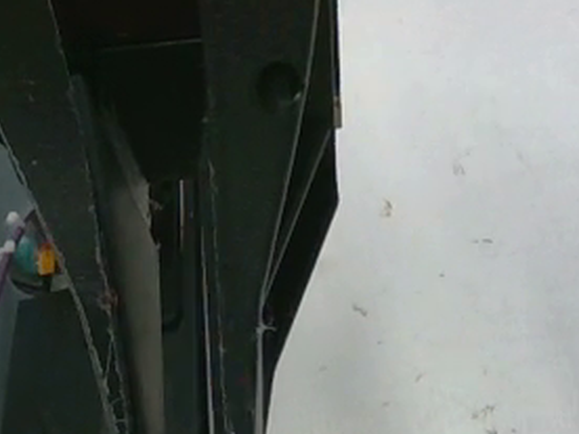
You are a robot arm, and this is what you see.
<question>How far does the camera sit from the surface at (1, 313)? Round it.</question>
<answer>22 inches</answer>
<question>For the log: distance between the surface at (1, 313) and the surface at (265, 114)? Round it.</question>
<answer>18 inches</answer>
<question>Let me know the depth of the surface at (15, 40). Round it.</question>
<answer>5 inches</answer>
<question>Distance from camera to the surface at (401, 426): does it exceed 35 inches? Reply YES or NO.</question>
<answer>NO</answer>
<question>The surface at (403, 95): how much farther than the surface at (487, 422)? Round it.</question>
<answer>5 inches</answer>
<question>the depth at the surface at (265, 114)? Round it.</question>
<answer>5 inches</answer>
